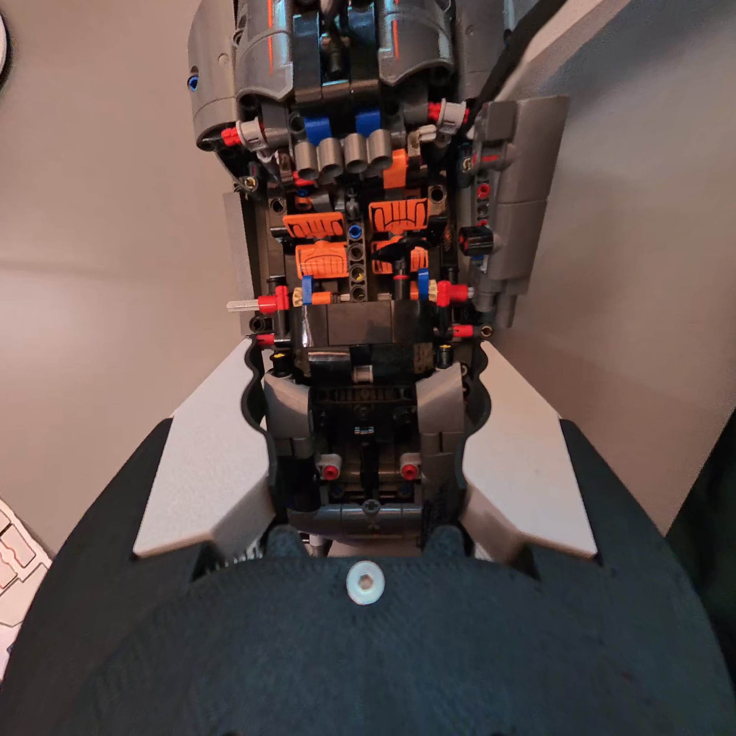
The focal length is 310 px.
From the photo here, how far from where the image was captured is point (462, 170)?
0.11 m

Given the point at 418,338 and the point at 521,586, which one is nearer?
the point at 521,586

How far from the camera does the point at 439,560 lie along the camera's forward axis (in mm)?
52

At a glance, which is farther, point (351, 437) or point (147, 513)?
point (351, 437)

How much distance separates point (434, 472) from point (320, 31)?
0.14 m

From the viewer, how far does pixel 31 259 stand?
6.50 inches

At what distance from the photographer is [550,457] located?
0.245ft

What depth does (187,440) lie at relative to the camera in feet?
0.26

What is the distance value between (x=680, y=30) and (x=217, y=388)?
0.819ft

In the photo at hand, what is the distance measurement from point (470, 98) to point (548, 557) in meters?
0.13

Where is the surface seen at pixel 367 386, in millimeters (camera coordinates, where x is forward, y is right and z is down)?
(121, 0, 7)

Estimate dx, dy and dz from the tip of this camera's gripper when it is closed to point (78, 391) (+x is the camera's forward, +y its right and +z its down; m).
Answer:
(0.017, -0.158, 0.028)

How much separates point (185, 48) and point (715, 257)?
0.901ft

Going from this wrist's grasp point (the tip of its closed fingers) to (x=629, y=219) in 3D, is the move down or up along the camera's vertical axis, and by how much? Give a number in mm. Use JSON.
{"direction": "up", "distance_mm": 55}

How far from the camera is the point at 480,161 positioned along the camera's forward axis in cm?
9.1

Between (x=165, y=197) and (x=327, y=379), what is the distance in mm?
133

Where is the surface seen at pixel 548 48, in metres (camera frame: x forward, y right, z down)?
(0.082, 0.048, -0.085)

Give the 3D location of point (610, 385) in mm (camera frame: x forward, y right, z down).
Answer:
(152, 119, 8)

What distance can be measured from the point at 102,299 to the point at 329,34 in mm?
162

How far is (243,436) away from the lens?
8.0 cm

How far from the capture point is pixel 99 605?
5.0 cm

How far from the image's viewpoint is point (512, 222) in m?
0.10

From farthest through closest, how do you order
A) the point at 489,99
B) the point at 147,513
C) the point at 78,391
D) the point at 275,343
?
the point at 78,391 → the point at 275,343 → the point at 489,99 → the point at 147,513

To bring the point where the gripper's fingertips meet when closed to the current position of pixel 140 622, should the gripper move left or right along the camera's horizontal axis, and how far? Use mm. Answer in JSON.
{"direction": "left", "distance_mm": 36}

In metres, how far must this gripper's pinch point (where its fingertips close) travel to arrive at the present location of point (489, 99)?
0.10

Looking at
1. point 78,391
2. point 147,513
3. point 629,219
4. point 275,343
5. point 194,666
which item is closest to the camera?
point 194,666

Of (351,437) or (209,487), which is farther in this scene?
(351,437)
